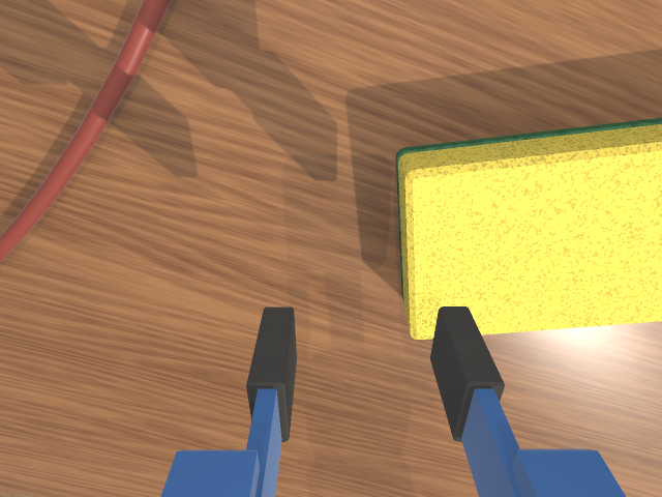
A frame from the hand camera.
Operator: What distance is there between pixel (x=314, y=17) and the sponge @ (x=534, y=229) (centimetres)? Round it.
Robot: 9 cm
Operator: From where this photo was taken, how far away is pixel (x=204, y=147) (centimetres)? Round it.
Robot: 14 cm
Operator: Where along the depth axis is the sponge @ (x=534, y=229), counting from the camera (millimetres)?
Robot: 125 mm
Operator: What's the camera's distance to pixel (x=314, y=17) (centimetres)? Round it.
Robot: 12 cm
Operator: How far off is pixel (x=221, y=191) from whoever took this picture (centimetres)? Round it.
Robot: 15 cm
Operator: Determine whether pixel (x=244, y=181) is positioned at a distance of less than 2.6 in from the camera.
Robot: no
